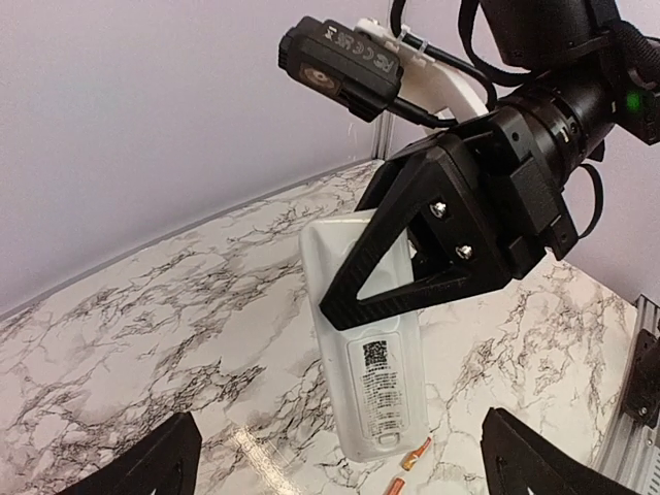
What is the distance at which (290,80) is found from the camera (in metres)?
0.62

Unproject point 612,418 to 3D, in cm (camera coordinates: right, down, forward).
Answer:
(37.1, 22.0, 33.1)

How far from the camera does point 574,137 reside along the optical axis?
0.463ft

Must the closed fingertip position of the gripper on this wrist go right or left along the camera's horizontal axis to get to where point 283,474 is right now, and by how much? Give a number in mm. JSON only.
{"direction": "left", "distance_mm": 54}

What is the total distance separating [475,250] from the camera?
0.438 ft

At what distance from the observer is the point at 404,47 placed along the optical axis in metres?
0.12

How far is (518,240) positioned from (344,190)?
2.029 feet

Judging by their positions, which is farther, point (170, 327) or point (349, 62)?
point (170, 327)

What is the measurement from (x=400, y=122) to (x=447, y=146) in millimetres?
786

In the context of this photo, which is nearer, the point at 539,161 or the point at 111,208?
the point at 539,161

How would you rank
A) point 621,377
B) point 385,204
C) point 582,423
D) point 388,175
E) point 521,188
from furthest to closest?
point 621,377 → point 582,423 → point 388,175 → point 385,204 → point 521,188

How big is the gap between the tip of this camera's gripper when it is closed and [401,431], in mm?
83

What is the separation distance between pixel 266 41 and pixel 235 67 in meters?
0.08

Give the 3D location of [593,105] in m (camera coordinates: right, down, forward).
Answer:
(0.139, -0.081, 0.141)

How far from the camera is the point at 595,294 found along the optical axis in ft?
1.70

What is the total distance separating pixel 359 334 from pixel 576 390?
0.41 m

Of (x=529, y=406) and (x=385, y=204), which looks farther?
(x=529, y=406)

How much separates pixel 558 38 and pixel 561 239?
0.318 feet

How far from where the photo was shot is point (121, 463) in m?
0.06

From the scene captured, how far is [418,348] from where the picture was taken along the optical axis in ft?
0.52

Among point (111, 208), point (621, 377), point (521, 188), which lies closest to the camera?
point (521, 188)

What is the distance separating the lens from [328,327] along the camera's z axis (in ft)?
0.50

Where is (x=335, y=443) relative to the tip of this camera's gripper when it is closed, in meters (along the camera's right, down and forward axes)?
(-0.002, 0.143, 0.233)

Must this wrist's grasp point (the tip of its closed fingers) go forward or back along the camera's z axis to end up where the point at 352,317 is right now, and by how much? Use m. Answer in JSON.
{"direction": "forward", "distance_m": 0.052}

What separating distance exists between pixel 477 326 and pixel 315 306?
1.244 feet

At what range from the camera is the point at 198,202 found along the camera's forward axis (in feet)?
2.05

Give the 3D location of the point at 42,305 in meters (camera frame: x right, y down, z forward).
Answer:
(-0.475, 0.082, 0.421)
